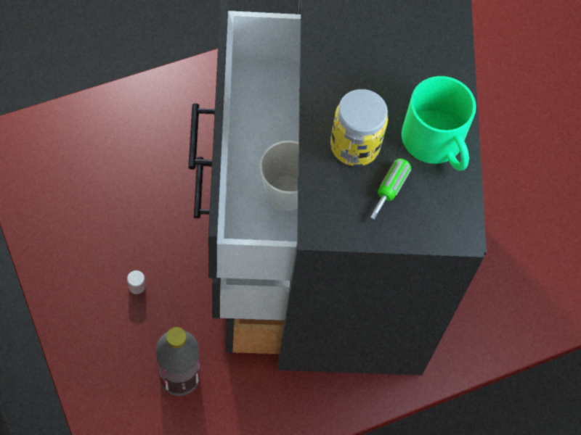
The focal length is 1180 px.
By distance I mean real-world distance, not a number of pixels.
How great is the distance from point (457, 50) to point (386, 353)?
522 mm

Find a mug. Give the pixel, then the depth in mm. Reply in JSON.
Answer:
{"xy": [439, 113], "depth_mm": 1647}

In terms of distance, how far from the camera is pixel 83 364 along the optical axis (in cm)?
199.8

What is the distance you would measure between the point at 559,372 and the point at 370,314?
1.207 m

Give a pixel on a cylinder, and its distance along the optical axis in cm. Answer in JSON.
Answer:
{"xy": [136, 282], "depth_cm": 202.7}

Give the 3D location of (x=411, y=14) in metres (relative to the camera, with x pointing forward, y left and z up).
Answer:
(1.721, -0.177, 0.297)

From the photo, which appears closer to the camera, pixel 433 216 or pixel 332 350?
pixel 433 216

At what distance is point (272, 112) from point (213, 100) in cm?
43.0

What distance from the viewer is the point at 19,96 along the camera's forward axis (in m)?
3.061

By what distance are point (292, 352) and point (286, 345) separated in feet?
0.121

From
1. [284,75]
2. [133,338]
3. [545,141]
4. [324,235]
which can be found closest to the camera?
[324,235]

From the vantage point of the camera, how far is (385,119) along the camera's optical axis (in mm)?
1531

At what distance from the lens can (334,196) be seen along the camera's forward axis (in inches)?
62.45

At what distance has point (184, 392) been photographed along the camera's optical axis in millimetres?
1971

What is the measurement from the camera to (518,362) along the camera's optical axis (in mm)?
2045

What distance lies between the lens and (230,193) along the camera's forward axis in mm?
1762

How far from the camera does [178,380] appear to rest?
1.905m

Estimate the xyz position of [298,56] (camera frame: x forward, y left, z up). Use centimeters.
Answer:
(185.2, -1.3, 25.4)

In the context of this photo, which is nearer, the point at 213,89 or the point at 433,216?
the point at 433,216
